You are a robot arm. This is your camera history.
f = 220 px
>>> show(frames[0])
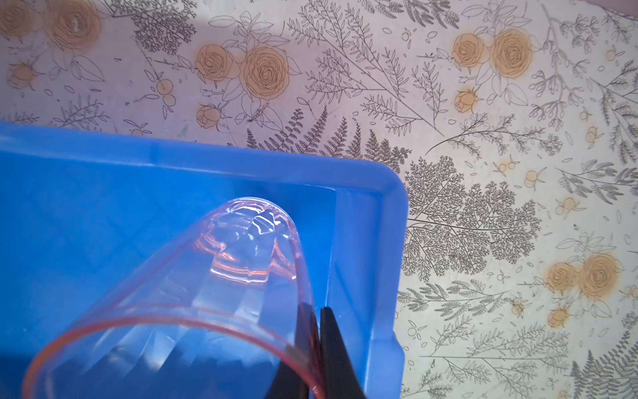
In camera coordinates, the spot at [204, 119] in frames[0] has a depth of 7 in.
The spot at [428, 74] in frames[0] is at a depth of 8 in.
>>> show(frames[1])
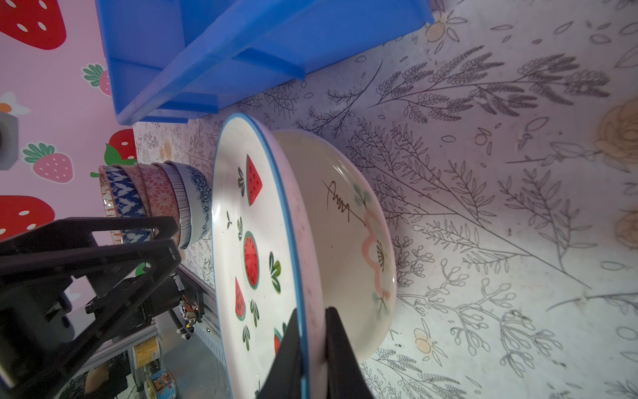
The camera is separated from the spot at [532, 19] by 4 in.
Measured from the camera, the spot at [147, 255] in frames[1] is 5 in away.
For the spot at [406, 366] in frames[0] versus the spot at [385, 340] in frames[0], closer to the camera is the spot at [385, 340] in frames[0].
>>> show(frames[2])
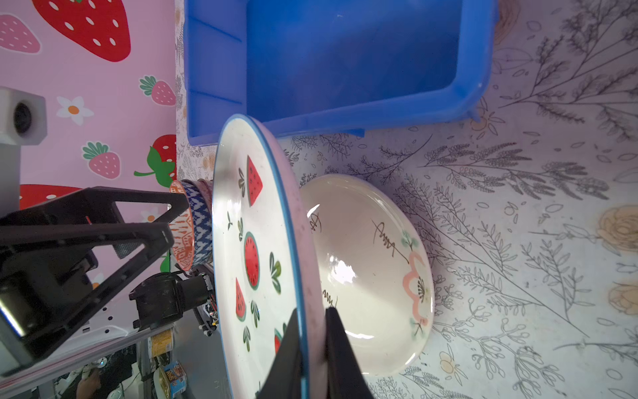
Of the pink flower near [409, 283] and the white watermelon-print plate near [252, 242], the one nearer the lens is the white watermelon-print plate.
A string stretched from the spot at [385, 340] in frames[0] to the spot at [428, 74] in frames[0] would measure 8 in.
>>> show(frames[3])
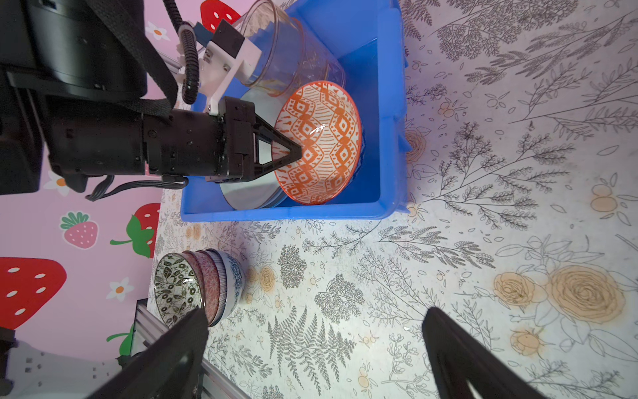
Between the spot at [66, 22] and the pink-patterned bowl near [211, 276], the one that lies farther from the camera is the pink-patterned bowl near [211, 276].
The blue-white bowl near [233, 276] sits 14 in from the camera.
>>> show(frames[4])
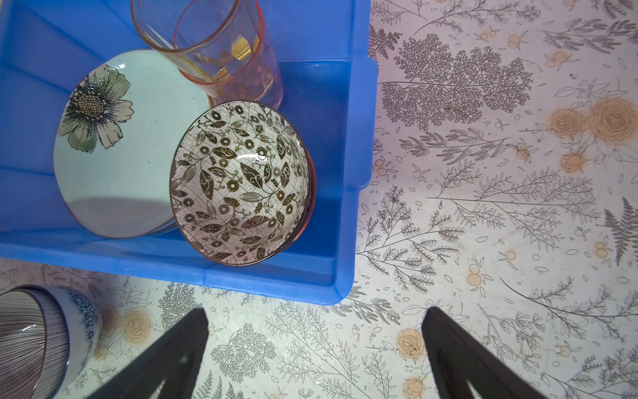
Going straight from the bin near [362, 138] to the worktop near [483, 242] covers 7 in.
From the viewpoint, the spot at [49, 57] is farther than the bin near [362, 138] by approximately 4 in.
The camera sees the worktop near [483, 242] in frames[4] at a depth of 9 in.
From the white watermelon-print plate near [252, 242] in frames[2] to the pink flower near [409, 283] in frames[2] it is 6 in.
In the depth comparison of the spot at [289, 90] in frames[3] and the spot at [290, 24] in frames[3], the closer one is the spot at [290, 24] in frames[3].
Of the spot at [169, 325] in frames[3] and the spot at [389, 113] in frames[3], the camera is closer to the spot at [389, 113] in frames[3].
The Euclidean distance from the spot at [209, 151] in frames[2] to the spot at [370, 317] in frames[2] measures 18 in.
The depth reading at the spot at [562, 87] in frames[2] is 6 in.
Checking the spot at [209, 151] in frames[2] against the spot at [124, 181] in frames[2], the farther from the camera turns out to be the spot at [124, 181] in frames[2].
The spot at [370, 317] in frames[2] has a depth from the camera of 9 in.
